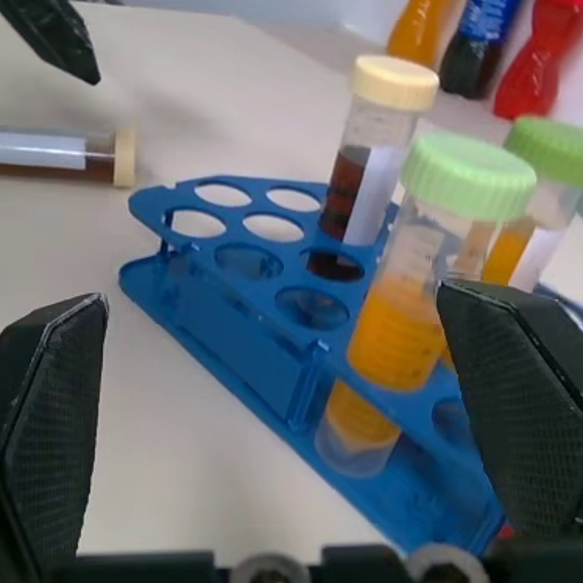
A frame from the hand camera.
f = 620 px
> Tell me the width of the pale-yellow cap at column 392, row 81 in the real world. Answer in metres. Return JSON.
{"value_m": 0.032}
